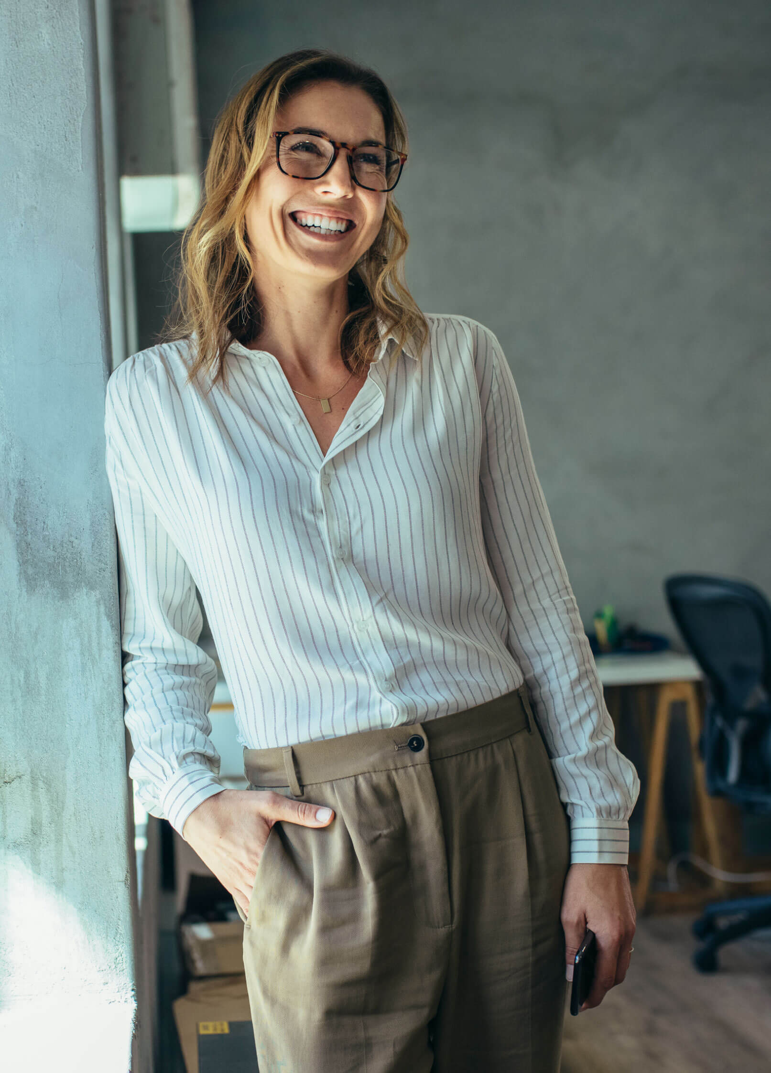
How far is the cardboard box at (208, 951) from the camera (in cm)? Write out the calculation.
Endpoints: (182, 948), (242, 948)
True size ≈ 12.9 cm
Size in the image = 242 − 182 = 60 px
Focal length ≈ 940 px
Depth = focal length × true size ÷ size in the image = 940 × 12.9 ÷ 60 = 202.1 cm
